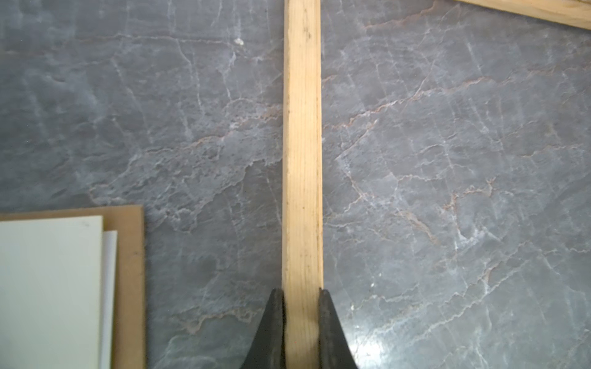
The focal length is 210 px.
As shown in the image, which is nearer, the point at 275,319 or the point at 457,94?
the point at 275,319

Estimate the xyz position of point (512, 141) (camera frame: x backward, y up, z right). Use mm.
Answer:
(-144, 27, 147)

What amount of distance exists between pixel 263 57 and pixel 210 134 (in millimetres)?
50

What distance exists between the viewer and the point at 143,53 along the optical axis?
0.331 ft

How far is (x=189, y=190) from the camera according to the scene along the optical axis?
0.099 m

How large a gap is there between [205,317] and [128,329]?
0.030 meters

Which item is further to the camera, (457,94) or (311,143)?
(457,94)

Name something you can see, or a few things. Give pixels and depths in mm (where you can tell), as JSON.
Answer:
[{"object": "cream mat board", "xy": [48, 287]}, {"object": "brown backing panel", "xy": [131, 271], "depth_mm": 88}]

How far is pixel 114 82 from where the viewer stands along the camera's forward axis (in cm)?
9.7

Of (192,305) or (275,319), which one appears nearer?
(275,319)

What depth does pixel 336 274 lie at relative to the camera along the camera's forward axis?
0.356 ft

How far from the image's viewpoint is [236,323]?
0.316ft

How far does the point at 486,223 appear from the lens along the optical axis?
13.2cm

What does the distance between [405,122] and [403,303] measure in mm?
99

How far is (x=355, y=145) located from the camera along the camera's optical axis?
0.389ft

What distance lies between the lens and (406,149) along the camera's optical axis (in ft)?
0.411

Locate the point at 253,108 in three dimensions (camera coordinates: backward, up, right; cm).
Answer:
(-10.9, 3.7, -2.6)

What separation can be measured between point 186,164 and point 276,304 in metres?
0.073
